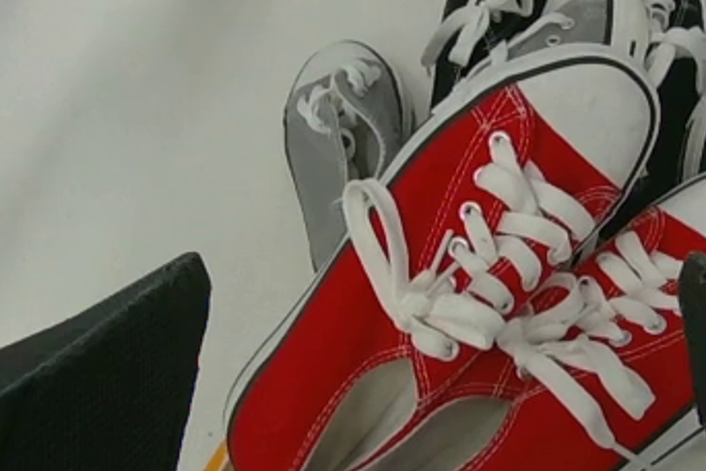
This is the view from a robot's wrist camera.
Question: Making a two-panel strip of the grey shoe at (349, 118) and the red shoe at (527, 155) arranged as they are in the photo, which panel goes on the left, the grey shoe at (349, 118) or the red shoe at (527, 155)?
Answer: The grey shoe.

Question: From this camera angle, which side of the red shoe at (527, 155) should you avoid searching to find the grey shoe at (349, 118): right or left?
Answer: Right.

